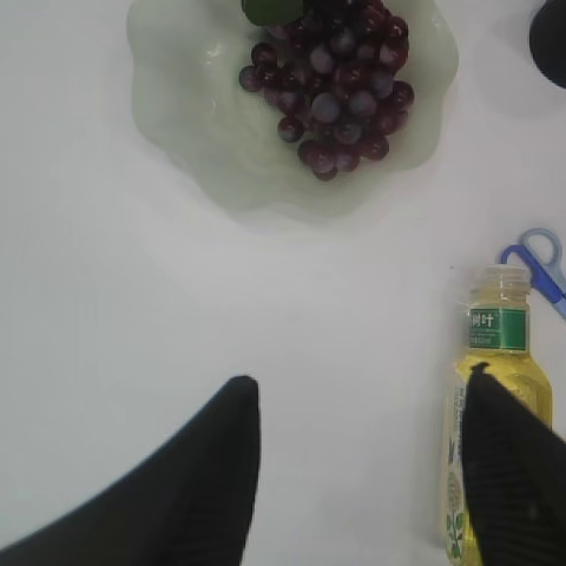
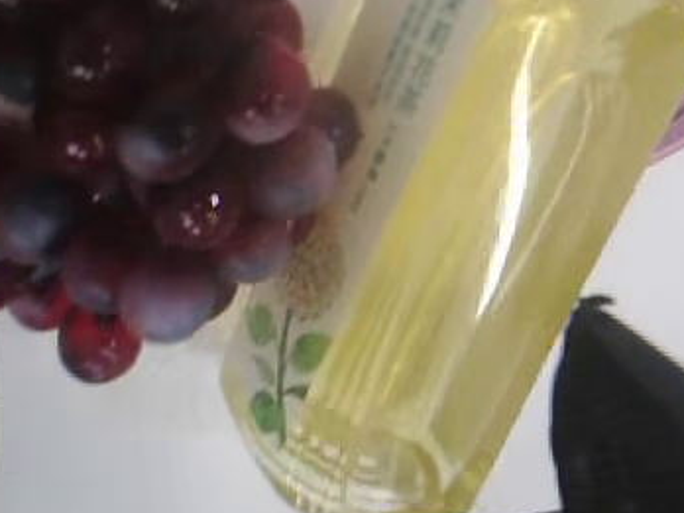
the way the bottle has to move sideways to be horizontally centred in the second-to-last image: left.
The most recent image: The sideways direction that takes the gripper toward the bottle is right.
